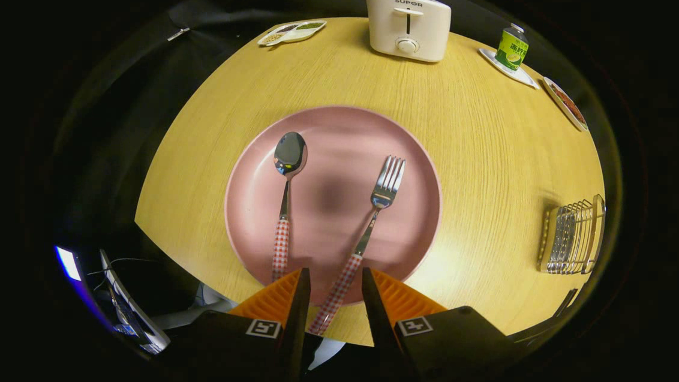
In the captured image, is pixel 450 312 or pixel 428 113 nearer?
pixel 450 312

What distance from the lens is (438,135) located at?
0.662ft

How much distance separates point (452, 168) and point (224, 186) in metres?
0.273

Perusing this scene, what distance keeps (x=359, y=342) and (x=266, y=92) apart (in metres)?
0.409

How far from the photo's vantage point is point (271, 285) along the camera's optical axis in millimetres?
113

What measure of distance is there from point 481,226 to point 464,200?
1.48 inches

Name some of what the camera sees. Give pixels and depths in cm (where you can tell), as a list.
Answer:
- white toaster (408, 24)
- small divided dish (291, 31)
- green bottle (513, 48)
- spoon (285, 201): 19.2 cm
- fork (368, 226): 17.5 cm
- pink plate (409, 153): 18.4 cm

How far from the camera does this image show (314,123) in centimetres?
21.2

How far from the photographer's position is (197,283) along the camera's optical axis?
38.16 inches

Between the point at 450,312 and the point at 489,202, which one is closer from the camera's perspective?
the point at 450,312

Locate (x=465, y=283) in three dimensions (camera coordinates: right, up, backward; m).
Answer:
(0.130, -0.107, -0.150)

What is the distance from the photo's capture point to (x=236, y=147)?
0.237 m

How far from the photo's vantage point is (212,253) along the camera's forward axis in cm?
19.7

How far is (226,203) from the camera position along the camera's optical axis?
0.181 m

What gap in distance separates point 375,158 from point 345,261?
119mm

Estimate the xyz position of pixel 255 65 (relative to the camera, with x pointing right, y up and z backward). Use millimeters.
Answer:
(-172, 300, -298)

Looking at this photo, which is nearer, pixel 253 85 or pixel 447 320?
pixel 447 320

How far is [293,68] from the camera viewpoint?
0.273 metres
